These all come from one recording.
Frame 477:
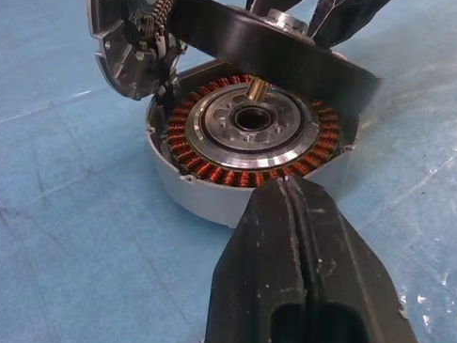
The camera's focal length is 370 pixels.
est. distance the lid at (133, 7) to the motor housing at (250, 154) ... 7.2 cm
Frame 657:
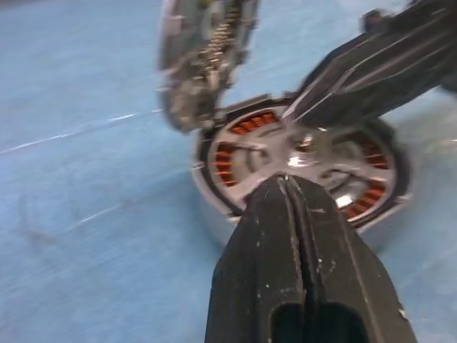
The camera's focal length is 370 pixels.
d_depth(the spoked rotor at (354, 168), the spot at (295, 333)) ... 9.2 cm
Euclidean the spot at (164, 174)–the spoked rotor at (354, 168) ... 9.7 cm
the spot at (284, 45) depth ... 30.7 cm
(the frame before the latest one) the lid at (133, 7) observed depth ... 13.7 cm
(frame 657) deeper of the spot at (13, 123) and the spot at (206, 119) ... The spot at (13, 123)
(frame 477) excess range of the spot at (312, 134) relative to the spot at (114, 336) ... 2.3 cm
